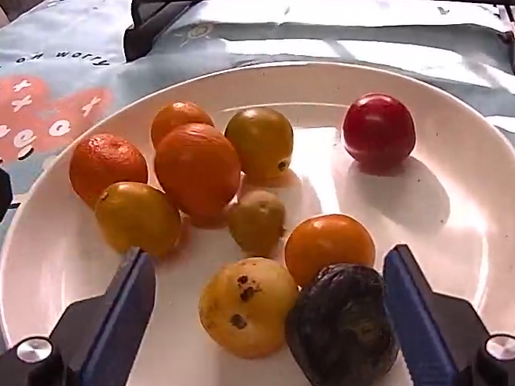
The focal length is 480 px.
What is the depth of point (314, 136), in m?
0.290
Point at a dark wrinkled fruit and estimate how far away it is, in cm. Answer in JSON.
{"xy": [340, 338], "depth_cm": 14.8}
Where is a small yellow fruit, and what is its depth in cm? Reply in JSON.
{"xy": [137, 215], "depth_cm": 20.9}
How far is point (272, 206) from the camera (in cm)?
22.1
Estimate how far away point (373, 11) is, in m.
0.430
